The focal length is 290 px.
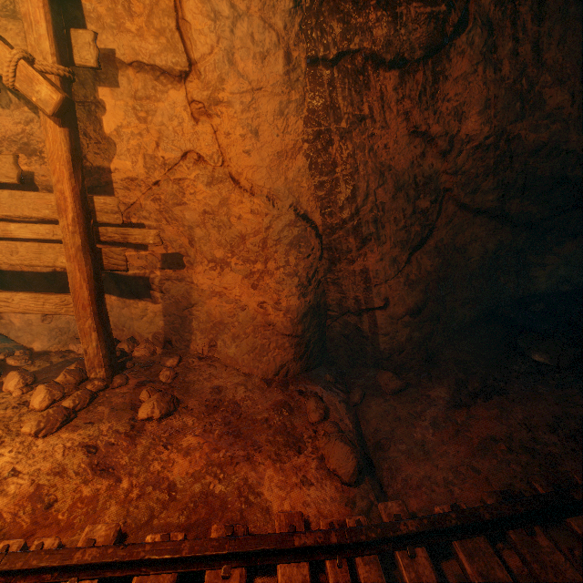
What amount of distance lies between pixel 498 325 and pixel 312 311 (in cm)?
251

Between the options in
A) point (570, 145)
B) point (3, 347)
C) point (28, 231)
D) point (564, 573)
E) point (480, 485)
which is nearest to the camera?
point (564, 573)

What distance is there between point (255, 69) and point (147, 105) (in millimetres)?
1115

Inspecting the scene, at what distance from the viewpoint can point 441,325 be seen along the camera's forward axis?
11.8ft

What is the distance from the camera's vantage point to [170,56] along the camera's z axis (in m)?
2.67

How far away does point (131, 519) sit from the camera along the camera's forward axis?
2.14 meters

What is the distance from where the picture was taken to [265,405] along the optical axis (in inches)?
124

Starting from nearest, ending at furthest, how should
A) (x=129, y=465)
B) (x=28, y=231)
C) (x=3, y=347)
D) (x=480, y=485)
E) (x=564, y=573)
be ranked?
(x=564, y=573)
(x=480, y=485)
(x=129, y=465)
(x=28, y=231)
(x=3, y=347)

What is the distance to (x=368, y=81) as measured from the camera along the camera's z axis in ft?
9.09

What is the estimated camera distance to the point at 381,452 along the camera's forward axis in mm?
2807

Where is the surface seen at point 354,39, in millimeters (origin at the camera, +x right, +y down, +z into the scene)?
(576, -2292, 2652)

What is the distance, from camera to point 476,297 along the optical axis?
394 centimetres

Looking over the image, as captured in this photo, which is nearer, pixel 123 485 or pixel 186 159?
pixel 123 485

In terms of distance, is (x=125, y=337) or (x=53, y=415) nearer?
(x=53, y=415)

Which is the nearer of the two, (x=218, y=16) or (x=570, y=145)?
(x=218, y=16)

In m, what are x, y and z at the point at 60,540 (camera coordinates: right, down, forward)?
(-1.48, 1.59, 1.86)

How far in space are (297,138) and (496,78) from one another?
6.63 ft

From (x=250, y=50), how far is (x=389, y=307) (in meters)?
2.92

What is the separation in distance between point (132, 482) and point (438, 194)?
412 centimetres

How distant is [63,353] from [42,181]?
2211mm

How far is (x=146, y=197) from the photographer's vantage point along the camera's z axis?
328 centimetres

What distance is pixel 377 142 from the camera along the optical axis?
302 cm

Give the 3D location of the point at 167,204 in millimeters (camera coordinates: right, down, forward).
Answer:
(-1410, -987, 3307)
